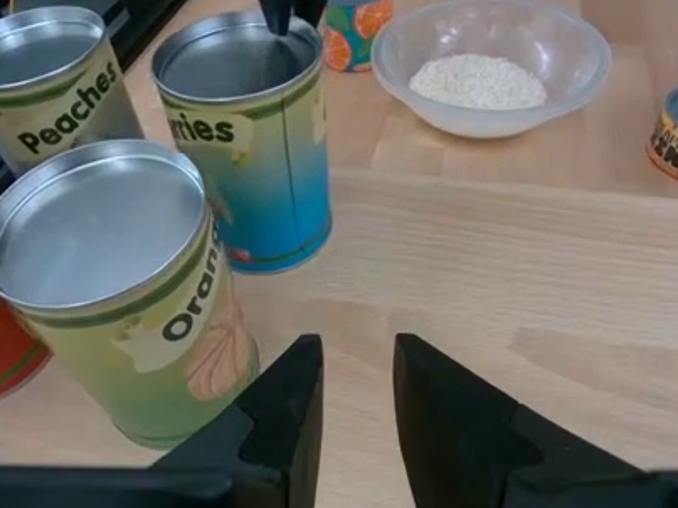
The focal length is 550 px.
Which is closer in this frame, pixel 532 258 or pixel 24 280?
pixel 24 280

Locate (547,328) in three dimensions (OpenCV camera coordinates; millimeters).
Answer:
(89, 32, 239)

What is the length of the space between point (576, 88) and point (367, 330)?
23.9cm

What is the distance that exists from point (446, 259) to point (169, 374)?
0.488ft

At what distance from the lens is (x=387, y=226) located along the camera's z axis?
282 millimetres

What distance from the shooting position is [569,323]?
0.787 ft

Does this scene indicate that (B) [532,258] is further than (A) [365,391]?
Yes

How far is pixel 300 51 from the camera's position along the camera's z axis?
21.6 cm

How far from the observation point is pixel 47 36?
0.238m

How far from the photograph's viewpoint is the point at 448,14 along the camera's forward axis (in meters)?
0.426

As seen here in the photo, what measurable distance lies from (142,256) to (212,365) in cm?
5.1

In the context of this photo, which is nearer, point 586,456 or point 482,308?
point 586,456

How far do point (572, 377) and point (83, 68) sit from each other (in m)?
0.237

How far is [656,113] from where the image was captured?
405mm

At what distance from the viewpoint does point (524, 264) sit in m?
0.262

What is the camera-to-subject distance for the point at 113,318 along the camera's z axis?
0.139 metres

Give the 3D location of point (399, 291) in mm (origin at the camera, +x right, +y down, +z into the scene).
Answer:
(28, 18, 254)
